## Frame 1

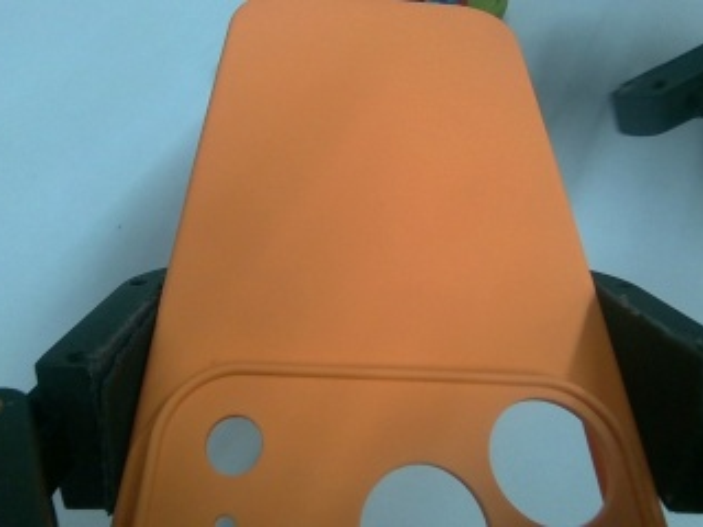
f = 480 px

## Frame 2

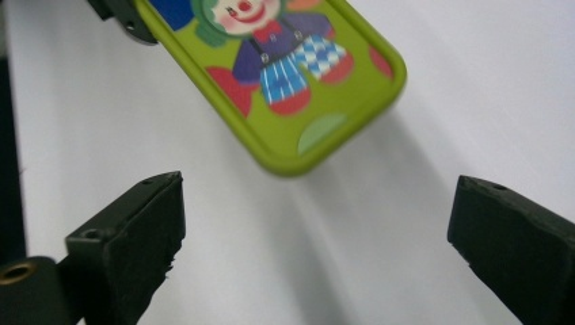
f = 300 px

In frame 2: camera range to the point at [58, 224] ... 18.0 centimetres
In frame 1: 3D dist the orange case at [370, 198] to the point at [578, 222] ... 16.2 centimetres
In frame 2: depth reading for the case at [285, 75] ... 11.9 centimetres
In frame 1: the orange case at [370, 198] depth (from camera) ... 8.6 centimetres
